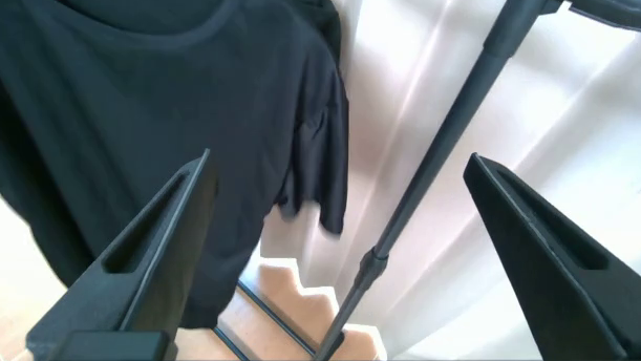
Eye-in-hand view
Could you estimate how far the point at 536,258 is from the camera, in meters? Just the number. 0.101
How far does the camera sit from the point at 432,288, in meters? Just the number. 0.805
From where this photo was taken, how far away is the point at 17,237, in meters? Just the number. 1.087
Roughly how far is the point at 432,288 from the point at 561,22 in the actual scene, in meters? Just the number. 0.612
